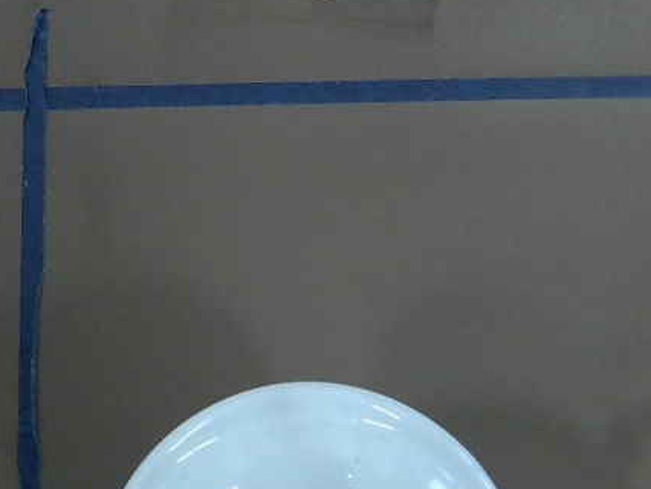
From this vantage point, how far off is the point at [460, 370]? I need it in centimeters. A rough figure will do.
28 cm
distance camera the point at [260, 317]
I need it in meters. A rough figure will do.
0.28 m
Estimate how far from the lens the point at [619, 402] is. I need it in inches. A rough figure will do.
11 in
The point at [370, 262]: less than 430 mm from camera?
Yes
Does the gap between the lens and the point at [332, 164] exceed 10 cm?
Yes
